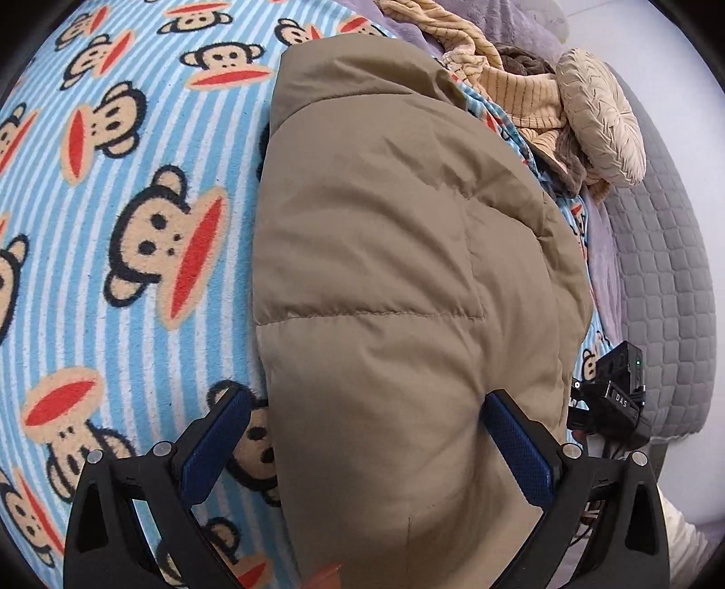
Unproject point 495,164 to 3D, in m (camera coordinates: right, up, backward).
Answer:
(0.062, 0.069, -0.110)

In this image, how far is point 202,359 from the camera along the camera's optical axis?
13.0 cm

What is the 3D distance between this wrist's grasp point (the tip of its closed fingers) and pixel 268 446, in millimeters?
72

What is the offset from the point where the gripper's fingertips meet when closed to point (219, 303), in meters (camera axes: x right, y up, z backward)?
(-0.079, 0.038, -0.008)

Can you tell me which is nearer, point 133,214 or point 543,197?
point 133,214

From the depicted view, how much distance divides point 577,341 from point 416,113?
16.4cm

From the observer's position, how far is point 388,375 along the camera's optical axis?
0.086 meters

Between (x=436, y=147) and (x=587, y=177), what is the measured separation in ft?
2.268

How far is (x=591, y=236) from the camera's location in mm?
466

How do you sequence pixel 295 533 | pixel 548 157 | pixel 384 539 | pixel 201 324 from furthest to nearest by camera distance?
pixel 548 157, pixel 201 324, pixel 295 533, pixel 384 539

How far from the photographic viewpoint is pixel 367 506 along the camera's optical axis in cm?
8.5

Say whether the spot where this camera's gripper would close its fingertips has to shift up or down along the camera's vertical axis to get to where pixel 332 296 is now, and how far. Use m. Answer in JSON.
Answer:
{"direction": "up", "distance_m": 0.039}

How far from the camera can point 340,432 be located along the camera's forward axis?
89 millimetres

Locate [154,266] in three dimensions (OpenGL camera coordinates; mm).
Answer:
(-114, 23, -119)

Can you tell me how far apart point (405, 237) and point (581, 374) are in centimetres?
51.6

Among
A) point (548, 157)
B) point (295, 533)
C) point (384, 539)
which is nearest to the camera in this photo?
point (384, 539)

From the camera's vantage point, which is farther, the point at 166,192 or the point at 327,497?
the point at 166,192

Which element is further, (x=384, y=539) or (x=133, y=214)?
(x=133, y=214)

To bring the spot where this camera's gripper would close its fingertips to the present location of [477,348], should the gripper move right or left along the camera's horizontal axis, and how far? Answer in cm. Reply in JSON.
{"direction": "right", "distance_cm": 4.4}

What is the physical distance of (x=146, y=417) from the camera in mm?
105

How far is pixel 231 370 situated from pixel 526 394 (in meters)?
0.154

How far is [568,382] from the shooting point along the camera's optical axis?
14.2 centimetres

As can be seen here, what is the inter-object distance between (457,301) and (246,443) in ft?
0.437

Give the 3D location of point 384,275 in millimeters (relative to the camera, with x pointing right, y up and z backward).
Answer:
(6, 11, -90)

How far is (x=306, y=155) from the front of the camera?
10.3 centimetres

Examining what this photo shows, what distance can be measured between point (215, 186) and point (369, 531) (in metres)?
0.193

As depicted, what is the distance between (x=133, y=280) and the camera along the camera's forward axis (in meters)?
0.111
